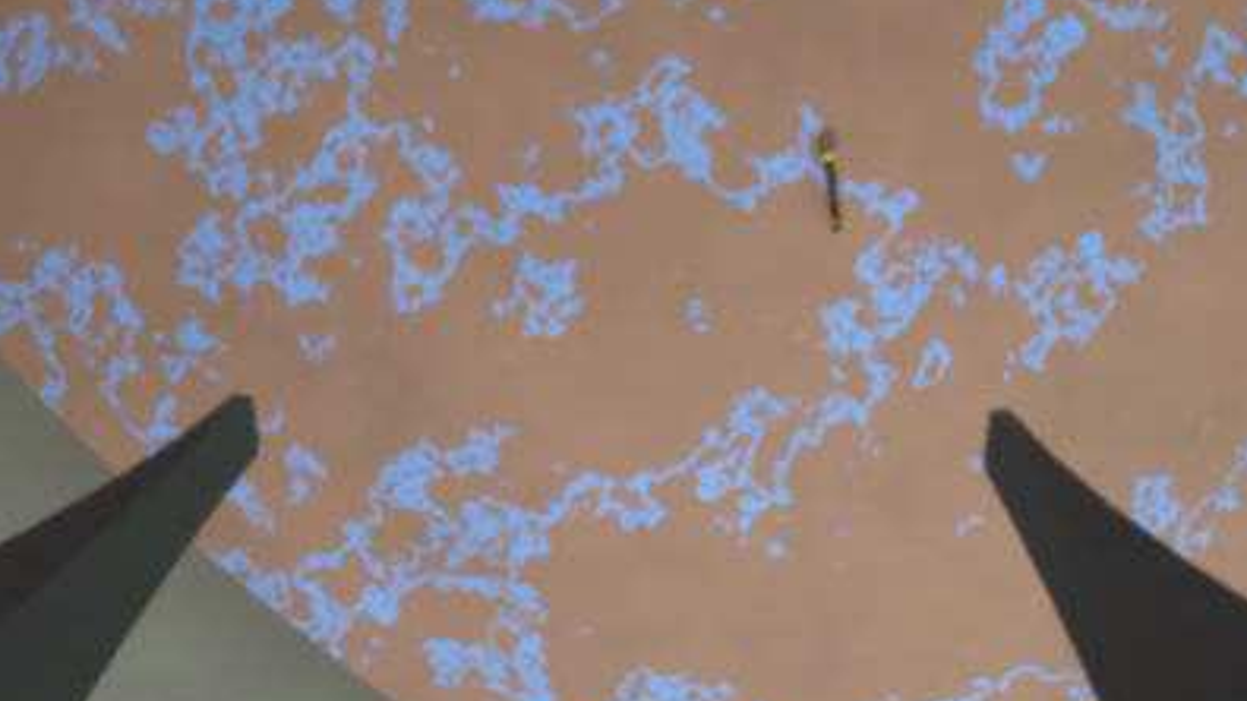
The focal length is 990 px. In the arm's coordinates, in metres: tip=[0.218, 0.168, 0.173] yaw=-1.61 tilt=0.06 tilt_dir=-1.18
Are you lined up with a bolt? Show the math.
Bolt: pixel (831, 187)
Spot straight below the gripper: (619, 237)
Gap right in the image ≈ 0.054 m
Gap up in the image ≈ 0.013 m
Image right, in the arm's axes = (cos(yaw), sin(yaw)) = (cos(-1.61), sin(-1.61)) = (-0.039, -0.999)
Image up, in the arm's axes = (-sin(yaw), cos(yaw)) = (0.999, -0.039)
Move = gap right · image right + gap up · image up = 0.054 · (-0.039, -0.999) + 0.013 · (0.999, -0.039) = (0.011, -0.054) m
Target = tip + move = (0.218, 0.168) + (0.011, -0.054) = (0.229, 0.114) m
Distance to move = √(0.011² + (-0.054)²) = 0.055 m
Lined up (within 0.02 m)? 0.055 ≥ 0.02, so no
